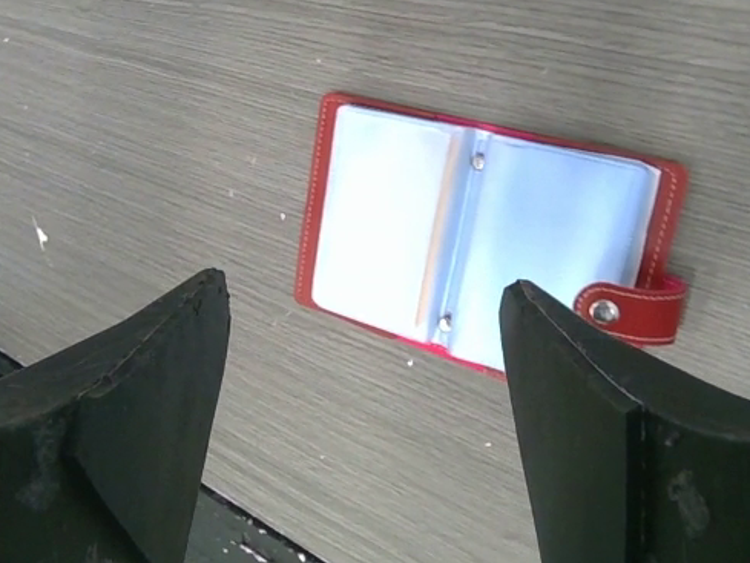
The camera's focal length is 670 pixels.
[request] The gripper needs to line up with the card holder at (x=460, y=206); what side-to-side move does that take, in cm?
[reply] Right: 3.8 centimetres.
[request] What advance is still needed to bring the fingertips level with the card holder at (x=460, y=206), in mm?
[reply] ~97 millimetres.
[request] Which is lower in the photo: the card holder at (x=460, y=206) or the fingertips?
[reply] The fingertips.
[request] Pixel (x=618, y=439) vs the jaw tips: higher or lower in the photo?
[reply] Lower.
